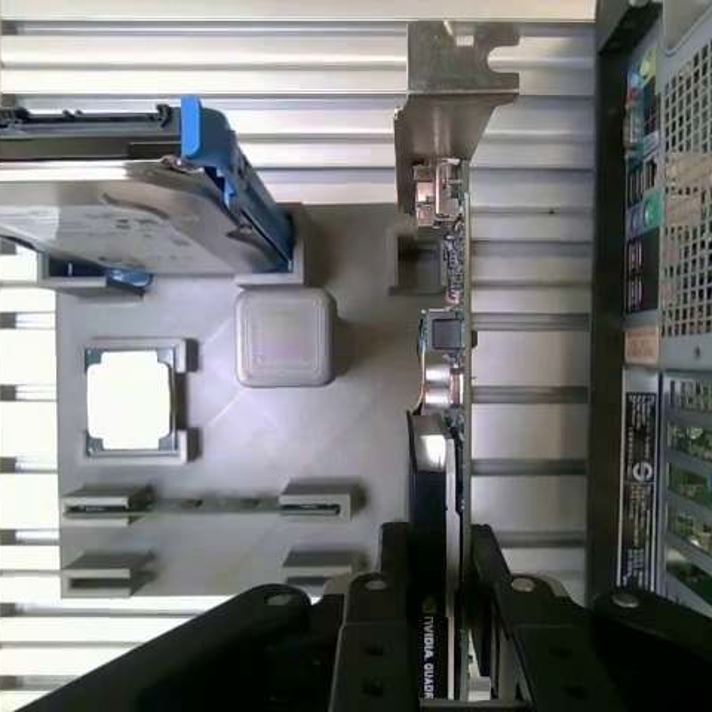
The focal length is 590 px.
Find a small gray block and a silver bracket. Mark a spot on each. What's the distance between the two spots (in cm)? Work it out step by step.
Small gray block: at (282, 337), depth ≈ 17.0 cm
Silver bracket: at (450, 82), depth ≈ 12.5 cm
Offset across the image ≈ 6.9 cm
Depth offset = 17.0 - 12.5 = 4.5 cm
Total distance = sqrt(offset across the image^2 + depth offset^2) = sqrt(6.9^2 + 4.5^2) = 8.2 cm
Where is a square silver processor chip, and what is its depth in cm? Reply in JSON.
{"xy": [132, 402], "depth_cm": 29.4}
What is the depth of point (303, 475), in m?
0.309
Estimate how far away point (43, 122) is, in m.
0.161
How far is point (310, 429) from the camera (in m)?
0.308
